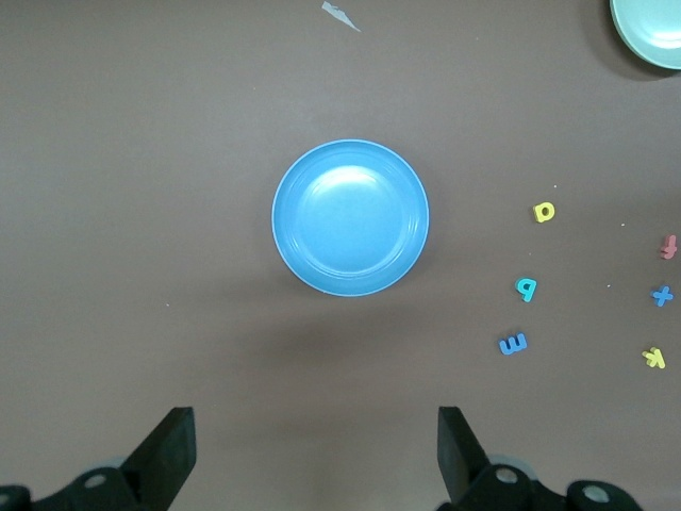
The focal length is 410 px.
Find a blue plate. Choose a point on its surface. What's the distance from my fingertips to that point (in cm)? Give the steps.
Where the fingertips would meet: pixel (317, 416), depth ≈ 16.4 cm
Blue plate: pixel (351, 202), depth ≈ 53.2 cm
Forward = object depth - fingertip depth = 53.2 - 16.4 = 36.8 cm
Right of the fingertips ≈ 2.0 cm
Down from the fingertips ≈ -13.6 cm
Total distance = √(forward² + right² + down²) = √(36.8² + 2.0² + (-13.6)²) = 39.3 cm
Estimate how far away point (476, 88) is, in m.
0.523
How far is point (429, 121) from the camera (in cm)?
52.7
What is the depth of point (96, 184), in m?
0.518
